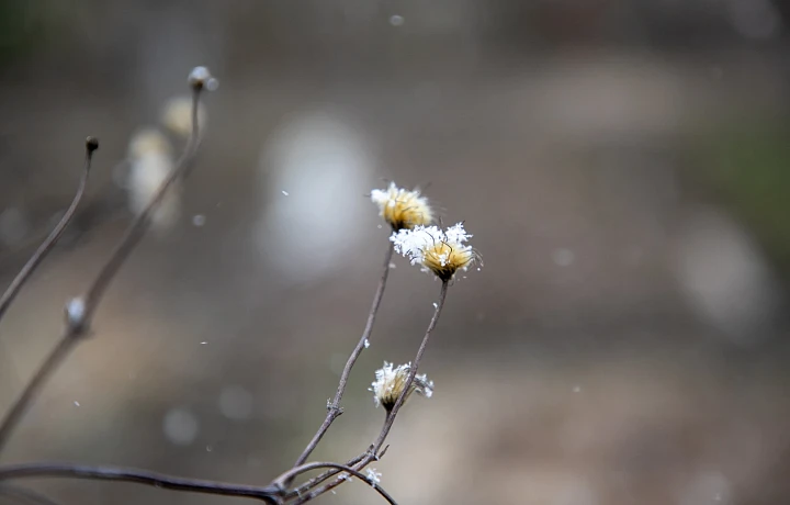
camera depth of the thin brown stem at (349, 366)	18 centimetres.
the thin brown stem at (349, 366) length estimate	5 centimetres.
